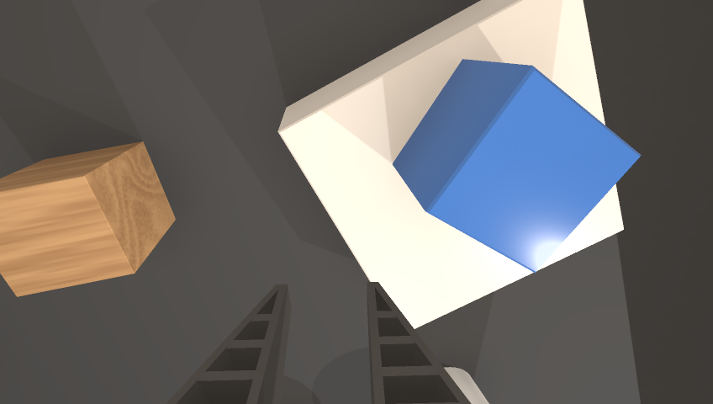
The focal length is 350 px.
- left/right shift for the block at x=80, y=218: Left 127 millimetres.
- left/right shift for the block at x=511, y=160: Right 64 millimetres.
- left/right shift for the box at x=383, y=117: Right 24 millimetres.
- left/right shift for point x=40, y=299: Left 226 millimetres.
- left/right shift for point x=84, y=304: Left 198 millimetres.
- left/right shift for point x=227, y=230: Left 84 millimetres.
